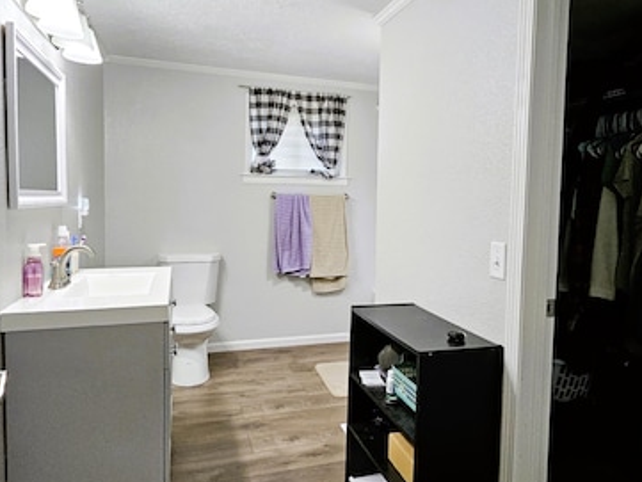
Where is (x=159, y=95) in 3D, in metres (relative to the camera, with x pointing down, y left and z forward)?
(-1.08, 1.18, 3.57)

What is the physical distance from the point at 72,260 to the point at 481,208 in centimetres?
190

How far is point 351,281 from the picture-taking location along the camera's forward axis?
4.15 meters

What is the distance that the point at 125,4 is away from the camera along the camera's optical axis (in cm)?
241

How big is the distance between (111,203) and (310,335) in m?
1.87

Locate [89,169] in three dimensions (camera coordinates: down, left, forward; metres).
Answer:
(-0.45, 1.42, 3.03)

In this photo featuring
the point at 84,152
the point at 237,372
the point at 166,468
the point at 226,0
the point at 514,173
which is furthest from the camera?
the point at 237,372

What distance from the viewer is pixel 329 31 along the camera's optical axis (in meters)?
2.67

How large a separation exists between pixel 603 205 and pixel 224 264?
8.77 ft

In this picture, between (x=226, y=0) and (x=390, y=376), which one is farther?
(x=226, y=0)

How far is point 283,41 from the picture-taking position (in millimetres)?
2907

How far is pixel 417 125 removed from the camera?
2.06 m

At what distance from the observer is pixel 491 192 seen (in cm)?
157

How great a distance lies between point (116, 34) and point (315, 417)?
2567 mm

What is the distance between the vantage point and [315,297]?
4067mm

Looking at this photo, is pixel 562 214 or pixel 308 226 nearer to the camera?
pixel 562 214

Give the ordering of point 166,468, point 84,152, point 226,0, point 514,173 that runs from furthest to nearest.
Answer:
point 84,152, point 226,0, point 166,468, point 514,173

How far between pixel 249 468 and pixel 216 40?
240cm

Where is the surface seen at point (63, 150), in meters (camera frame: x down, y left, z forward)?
(-0.42, 1.18, 2.27)

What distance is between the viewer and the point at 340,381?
325 centimetres

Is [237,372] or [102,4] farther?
[237,372]

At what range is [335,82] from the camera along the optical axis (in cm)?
387

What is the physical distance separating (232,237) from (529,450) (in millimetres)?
2776
